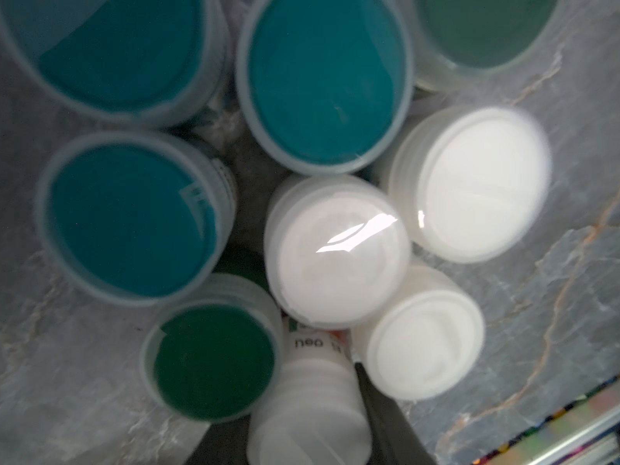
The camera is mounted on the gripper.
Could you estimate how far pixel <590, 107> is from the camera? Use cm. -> 9.2 cm
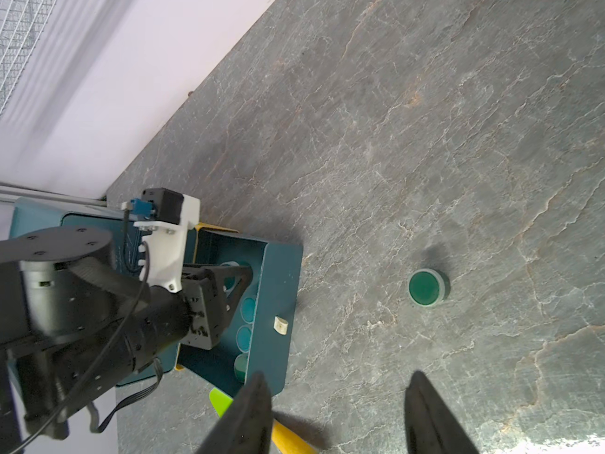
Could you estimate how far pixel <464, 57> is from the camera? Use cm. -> 31.8 cm
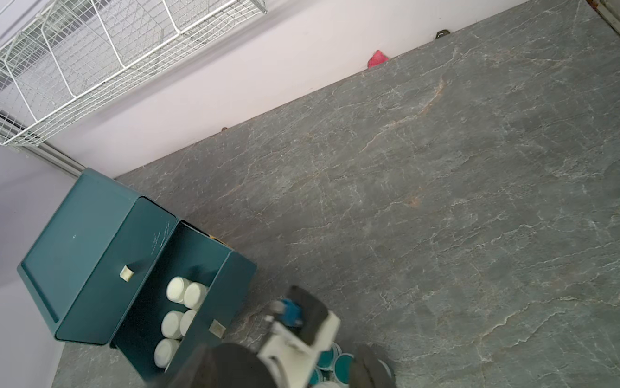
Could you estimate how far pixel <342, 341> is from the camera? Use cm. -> 44.0 cm
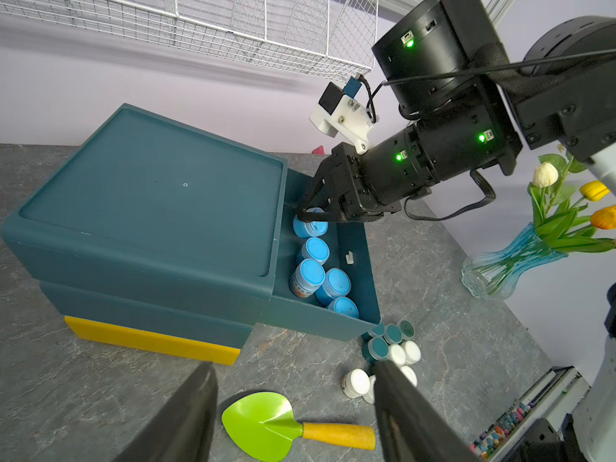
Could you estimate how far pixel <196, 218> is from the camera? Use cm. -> 23.8 cm
